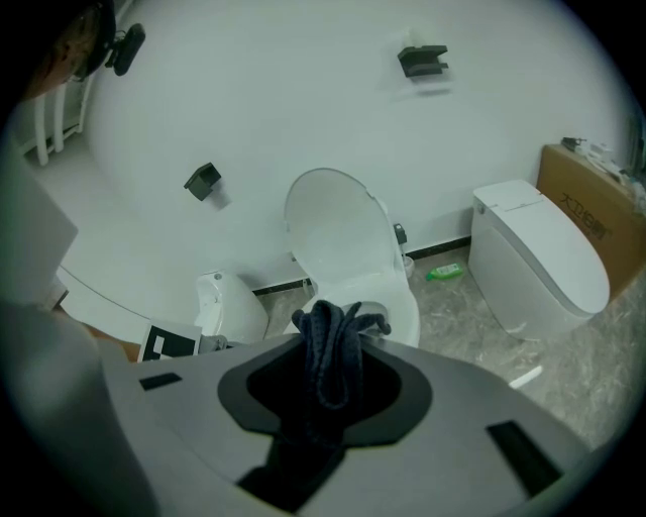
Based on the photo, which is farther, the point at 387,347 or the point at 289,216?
the point at 289,216

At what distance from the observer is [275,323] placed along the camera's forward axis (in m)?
1.163

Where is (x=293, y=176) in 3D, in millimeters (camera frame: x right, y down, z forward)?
(-154, -401, 664)

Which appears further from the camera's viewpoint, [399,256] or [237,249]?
[237,249]

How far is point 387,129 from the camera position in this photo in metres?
0.483

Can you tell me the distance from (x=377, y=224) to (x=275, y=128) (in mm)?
583

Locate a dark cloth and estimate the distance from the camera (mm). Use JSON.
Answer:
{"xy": [332, 343], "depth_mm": 86}

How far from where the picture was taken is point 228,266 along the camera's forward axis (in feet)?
3.957

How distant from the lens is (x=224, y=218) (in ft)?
2.808

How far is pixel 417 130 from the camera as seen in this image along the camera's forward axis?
461 mm

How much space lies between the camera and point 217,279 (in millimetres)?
874

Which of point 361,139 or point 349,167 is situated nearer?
point 361,139

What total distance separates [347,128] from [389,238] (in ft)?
1.569

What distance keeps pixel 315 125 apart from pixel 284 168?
9.24 inches

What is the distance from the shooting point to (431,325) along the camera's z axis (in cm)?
68.3

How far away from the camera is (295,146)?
566 mm

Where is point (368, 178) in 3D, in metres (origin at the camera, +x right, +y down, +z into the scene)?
(0.200, -0.381, 0.643)

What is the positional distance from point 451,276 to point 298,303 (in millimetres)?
1109
